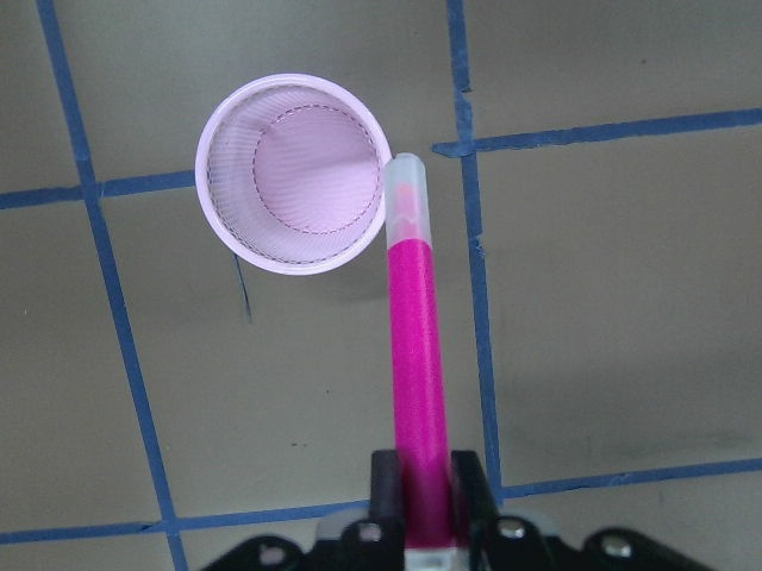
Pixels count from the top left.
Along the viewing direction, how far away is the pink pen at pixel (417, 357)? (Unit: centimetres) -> 16.6
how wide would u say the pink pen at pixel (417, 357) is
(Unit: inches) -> 0.6
